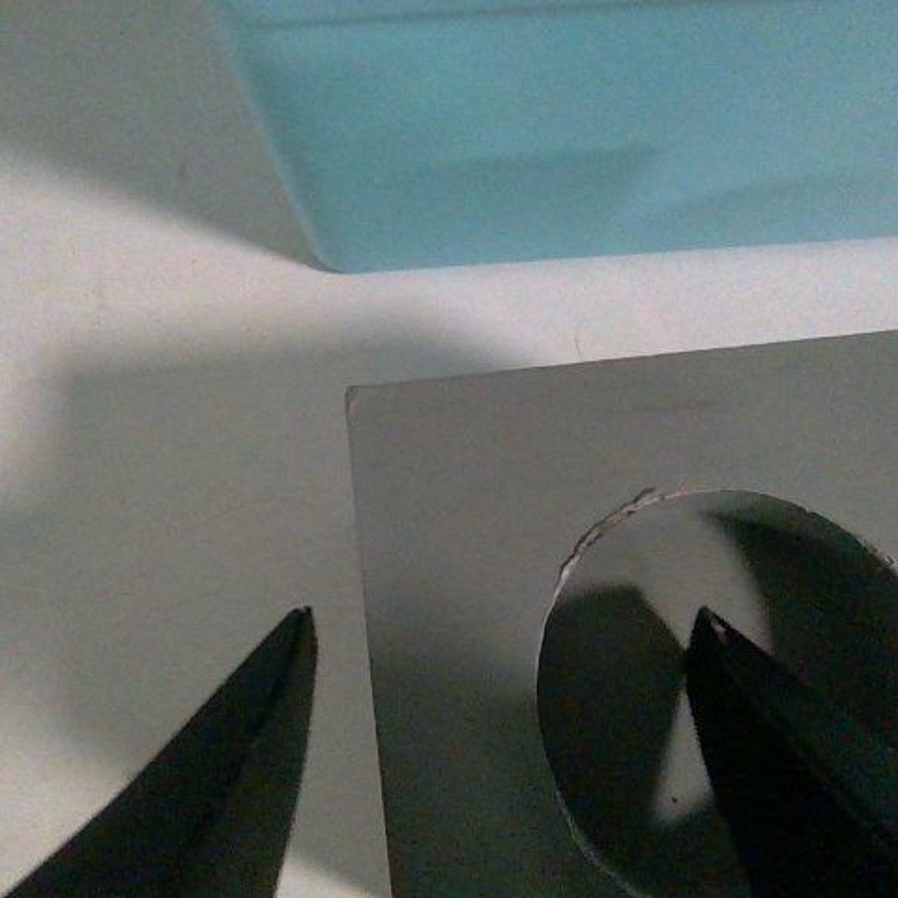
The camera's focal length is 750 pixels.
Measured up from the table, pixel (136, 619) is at 0 inches.
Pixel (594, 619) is 3 inches above the table.
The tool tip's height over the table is 3 inches.
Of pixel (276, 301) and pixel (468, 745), pixel (468, 745) is higher.
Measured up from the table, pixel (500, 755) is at 3 inches.
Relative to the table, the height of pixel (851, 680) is 3 inches.
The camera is 7 inches above the table.
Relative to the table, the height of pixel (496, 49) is 3 inches.
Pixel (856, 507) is 3 inches above the table.
